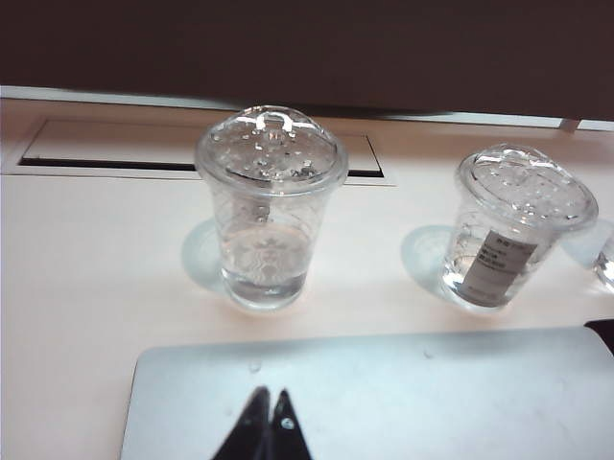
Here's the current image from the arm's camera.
From the image, the width of the cup located at (270, 205) is estimated at 8.2 cm.
The length of the cup located at (270, 205) is about 13.7 cm.
The straight-line distance between the cup located at (270, 205) and the laptop lid located at (384, 393) is 13.5 cm.
